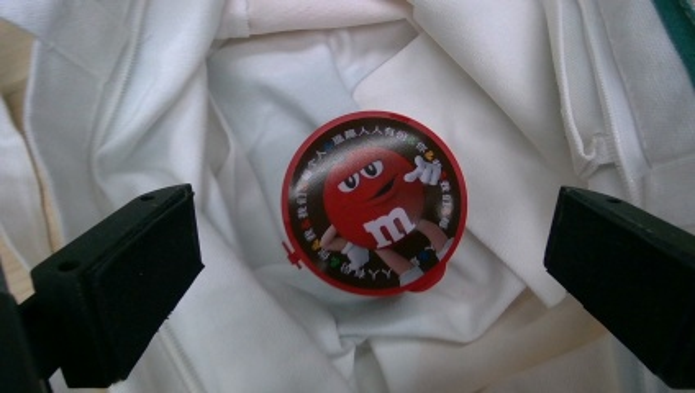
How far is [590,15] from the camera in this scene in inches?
5.82

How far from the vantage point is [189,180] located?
16.0 centimetres

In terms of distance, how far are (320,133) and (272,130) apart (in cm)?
9.2

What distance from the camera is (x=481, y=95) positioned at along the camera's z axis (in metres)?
0.194

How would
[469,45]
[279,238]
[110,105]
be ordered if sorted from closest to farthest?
[110,105] → [469,45] → [279,238]

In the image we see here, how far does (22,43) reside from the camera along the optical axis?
0.713 feet

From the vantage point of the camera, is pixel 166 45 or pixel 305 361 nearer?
pixel 305 361

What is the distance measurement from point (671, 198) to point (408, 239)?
0.275 feet

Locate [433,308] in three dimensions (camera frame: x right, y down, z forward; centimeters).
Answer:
(4.1, 5.3, 16.8)

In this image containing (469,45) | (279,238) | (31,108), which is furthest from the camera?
(279,238)

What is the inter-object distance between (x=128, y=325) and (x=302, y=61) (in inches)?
6.79

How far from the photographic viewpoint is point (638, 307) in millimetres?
69

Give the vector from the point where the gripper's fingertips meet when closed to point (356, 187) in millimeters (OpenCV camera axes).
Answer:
(-7, -11, 6)

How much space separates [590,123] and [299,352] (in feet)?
0.473

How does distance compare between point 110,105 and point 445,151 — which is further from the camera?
point 110,105

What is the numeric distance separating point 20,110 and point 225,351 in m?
0.206

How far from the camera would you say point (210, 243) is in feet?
0.471

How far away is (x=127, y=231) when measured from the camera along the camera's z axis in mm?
67

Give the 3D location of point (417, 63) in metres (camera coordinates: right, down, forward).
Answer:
(0.039, -0.076, 0.201)

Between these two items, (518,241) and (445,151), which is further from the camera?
(518,241)

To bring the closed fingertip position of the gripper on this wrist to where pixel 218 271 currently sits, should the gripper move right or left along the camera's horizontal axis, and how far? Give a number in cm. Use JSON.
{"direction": "left", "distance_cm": 6.0}

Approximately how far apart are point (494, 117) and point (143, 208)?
17.5cm

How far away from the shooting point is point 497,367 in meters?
0.162

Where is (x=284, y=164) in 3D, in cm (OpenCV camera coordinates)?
(-3.7, -1.9, 20.6)

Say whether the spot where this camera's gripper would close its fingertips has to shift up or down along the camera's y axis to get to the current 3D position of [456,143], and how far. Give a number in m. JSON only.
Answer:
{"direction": "up", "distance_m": 0.037}

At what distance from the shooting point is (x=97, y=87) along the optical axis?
14.1cm

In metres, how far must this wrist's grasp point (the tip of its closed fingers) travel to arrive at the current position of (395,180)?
0.016
